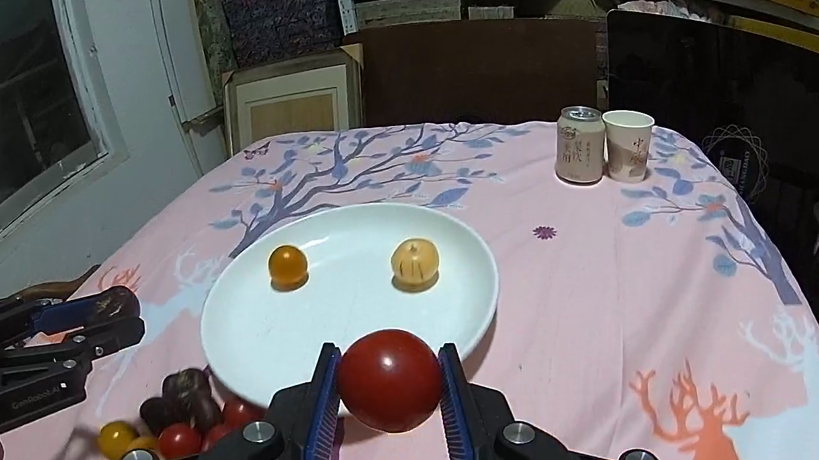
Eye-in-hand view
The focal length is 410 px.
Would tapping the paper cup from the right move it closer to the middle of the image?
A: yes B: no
A: yes
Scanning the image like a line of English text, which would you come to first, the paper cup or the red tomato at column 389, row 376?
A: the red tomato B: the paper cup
A: the red tomato
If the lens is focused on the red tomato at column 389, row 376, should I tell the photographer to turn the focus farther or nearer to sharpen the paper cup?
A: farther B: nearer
A: farther
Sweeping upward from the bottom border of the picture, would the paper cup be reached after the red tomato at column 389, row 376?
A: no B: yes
B: yes
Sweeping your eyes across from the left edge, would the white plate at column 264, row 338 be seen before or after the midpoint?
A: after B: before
B: before
